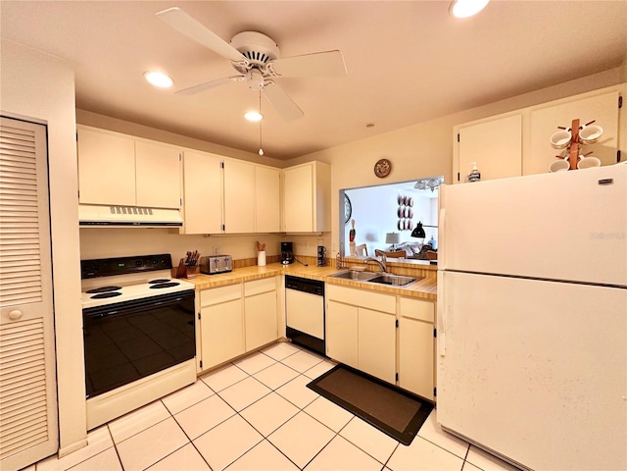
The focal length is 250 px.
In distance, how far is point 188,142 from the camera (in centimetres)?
283

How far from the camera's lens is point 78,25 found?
4.13 feet

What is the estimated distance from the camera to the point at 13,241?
1428mm

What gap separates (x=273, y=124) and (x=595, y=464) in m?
3.17

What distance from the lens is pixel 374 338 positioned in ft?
7.33

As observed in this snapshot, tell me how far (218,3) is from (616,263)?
87.5 inches

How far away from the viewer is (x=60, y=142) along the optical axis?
5.06ft

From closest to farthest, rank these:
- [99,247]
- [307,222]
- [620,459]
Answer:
[620,459]
[99,247]
[307,222]

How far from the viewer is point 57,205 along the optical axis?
1536mm

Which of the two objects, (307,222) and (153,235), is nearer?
(153,235)

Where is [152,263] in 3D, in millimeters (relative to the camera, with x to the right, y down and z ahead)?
(-1616, 280, 2467)

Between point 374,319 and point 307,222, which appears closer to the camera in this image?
point 374,319

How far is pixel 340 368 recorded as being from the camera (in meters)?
2.50

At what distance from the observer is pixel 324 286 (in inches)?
103

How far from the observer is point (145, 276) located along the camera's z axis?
243cm

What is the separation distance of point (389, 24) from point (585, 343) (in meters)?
1.89

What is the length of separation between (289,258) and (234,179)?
1353 mm

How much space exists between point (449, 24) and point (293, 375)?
284 cm

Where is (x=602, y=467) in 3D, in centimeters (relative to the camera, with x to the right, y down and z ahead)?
(141, 114, 121)

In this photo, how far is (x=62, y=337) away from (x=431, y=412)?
8.65 feet

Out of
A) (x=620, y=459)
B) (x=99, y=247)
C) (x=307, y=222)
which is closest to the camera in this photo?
(x=620, y=459)

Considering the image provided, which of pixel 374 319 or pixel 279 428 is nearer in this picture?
pixel 279 428

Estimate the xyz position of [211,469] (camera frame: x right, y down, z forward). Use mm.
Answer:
(-609, 1391, 1464)
